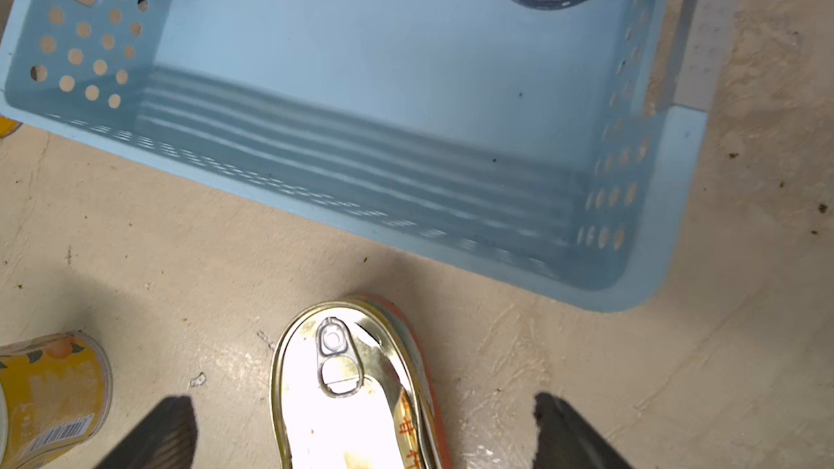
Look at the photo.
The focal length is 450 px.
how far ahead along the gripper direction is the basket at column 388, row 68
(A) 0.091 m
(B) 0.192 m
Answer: B
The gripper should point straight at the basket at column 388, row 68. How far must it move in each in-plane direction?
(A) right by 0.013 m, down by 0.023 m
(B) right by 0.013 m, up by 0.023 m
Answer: B
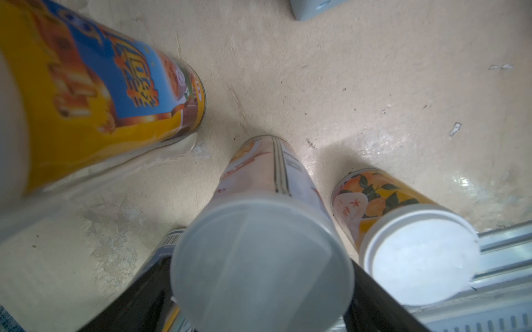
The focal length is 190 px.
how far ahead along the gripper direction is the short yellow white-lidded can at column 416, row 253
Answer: 0.011 m
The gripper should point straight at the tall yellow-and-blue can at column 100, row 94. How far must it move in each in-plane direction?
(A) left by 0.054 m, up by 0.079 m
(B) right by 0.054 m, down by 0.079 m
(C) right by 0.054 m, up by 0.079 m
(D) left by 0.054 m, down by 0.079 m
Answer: A
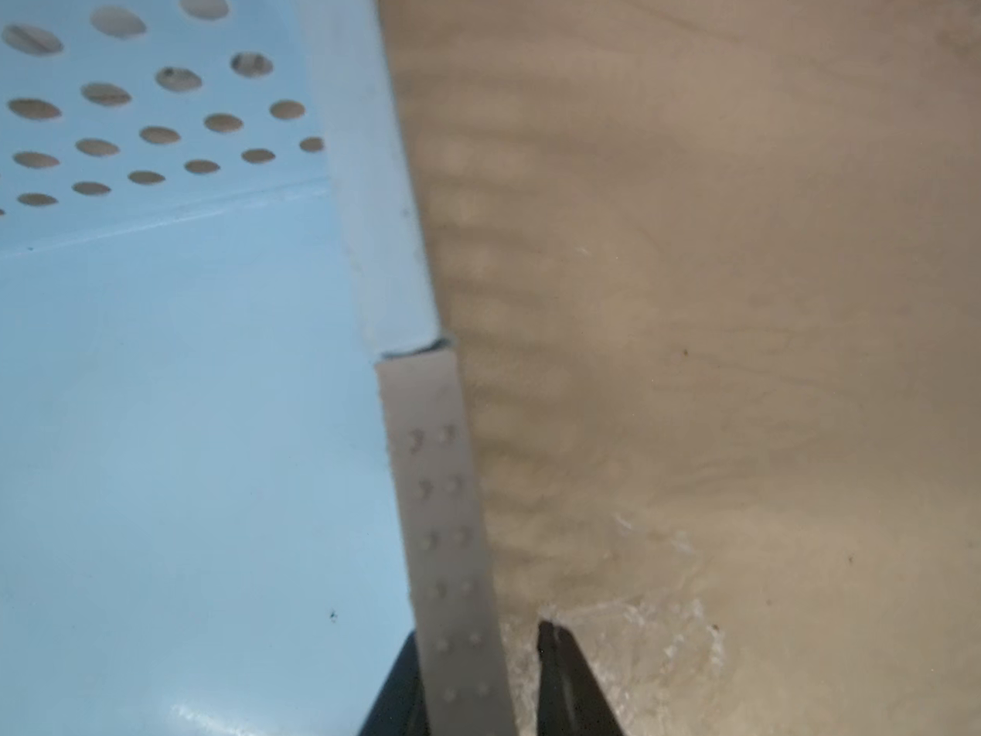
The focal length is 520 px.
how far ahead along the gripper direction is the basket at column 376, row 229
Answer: 0.010 m
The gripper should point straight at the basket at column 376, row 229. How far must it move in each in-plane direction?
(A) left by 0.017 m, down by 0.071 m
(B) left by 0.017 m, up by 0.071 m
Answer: B
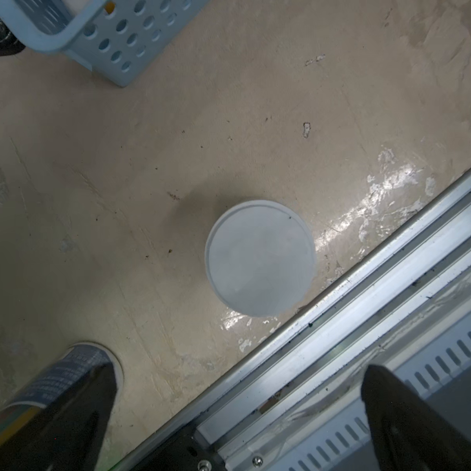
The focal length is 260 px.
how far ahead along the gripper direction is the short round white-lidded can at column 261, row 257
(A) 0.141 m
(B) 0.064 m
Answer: B
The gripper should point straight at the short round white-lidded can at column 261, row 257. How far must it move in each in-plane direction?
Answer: right by 0.010 m, up by 0.007 m
